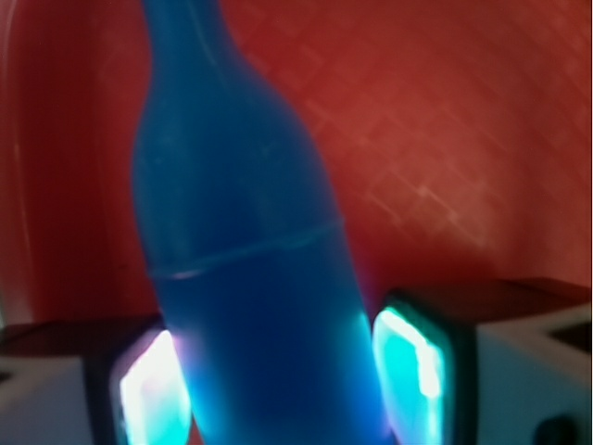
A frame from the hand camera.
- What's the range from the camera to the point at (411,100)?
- 7.7 cm, roughly.
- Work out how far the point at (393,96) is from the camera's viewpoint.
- The depth is 7.7 cm.
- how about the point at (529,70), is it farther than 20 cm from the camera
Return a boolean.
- False
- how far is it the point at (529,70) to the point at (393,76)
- About 3.8 cm apart.
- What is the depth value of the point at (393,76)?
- The depth is 7.6 cm.
